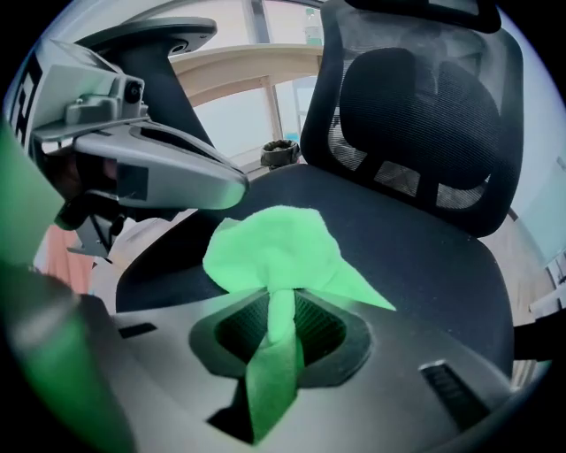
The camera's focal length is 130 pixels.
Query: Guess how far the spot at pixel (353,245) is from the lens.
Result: 14.5 centimeters.
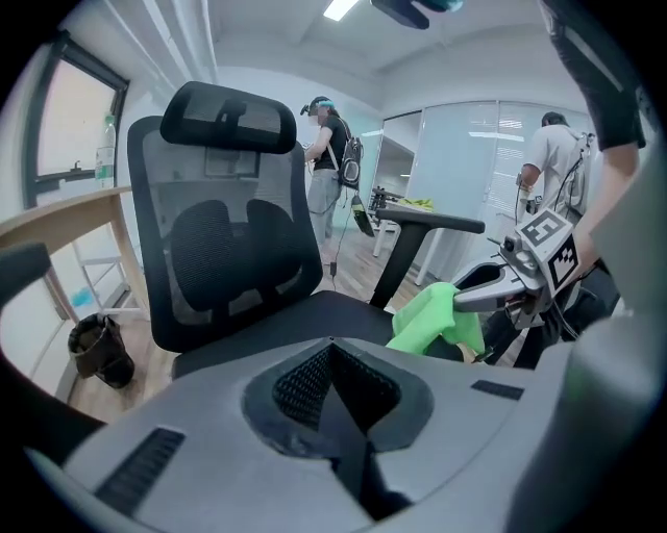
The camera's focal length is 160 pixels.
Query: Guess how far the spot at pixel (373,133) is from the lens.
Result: 245.4 centimeters.
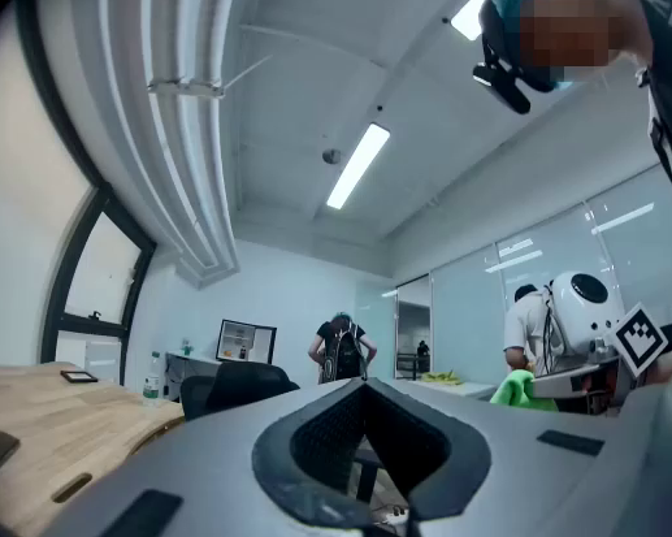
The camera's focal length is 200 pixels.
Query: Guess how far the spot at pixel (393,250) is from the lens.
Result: 405.7 centimeters.
